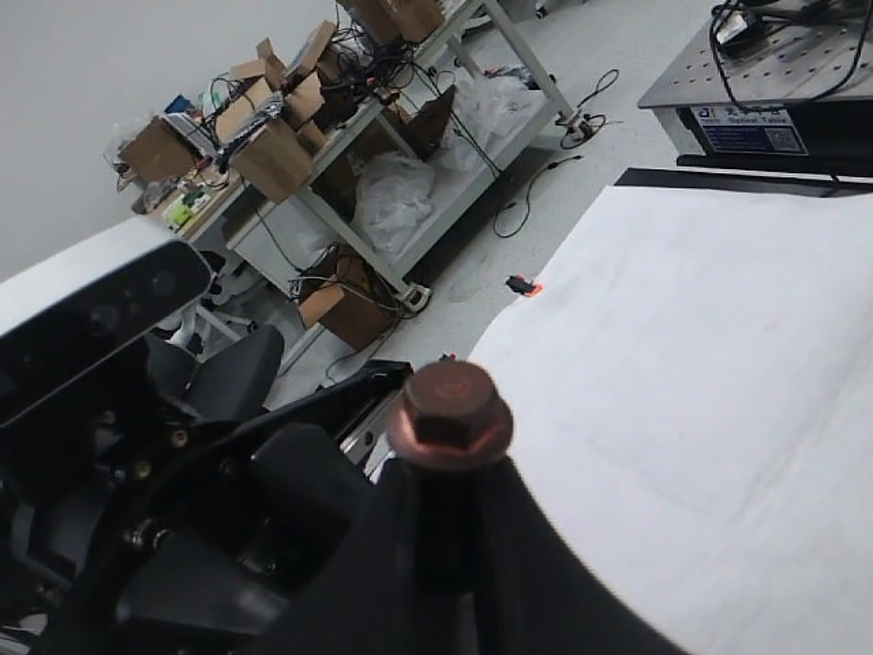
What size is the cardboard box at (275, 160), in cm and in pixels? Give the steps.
Real size ≈ 22.1 cm
Edges: (252, 184), (297, 139)
Size in the image = √((297 − 252)² + (184 − 139)²) = 64 px
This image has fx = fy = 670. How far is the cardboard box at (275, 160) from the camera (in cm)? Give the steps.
Distance from the camera = focal length × real size / size in the image = 670 × 22.1 / 64 = 231.4 cm
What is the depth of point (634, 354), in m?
0.619
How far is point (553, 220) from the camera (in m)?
2.552
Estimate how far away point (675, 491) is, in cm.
49.9
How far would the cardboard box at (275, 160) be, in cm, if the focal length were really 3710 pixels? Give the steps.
Distance from the camera = focal length × real size / size in the image = 3710 × 22.1 / 64 = 1281.1 cm
